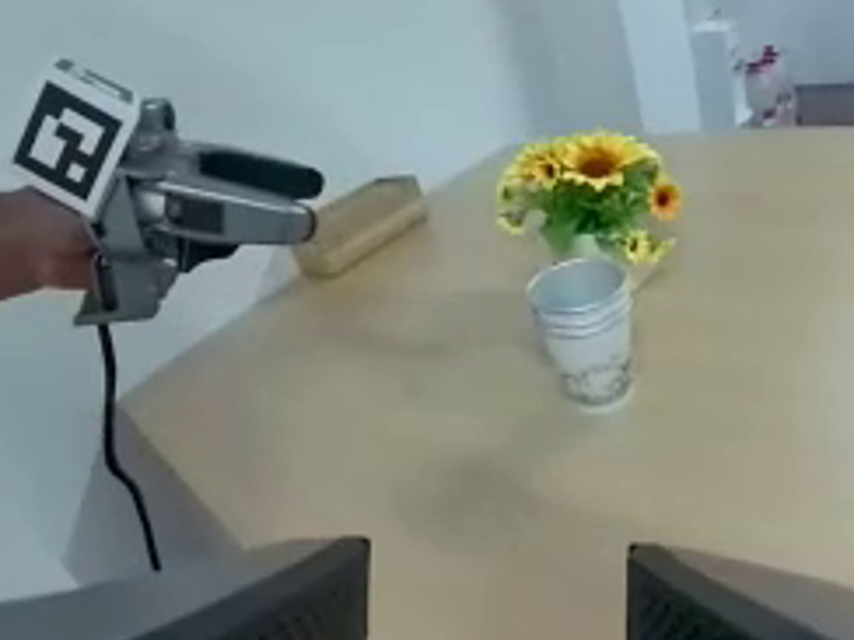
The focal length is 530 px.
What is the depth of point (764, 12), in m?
3.780
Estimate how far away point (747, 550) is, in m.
0.276
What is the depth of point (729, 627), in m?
0.071
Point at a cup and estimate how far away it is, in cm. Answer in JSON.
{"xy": [586, 330], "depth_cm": 37.1}
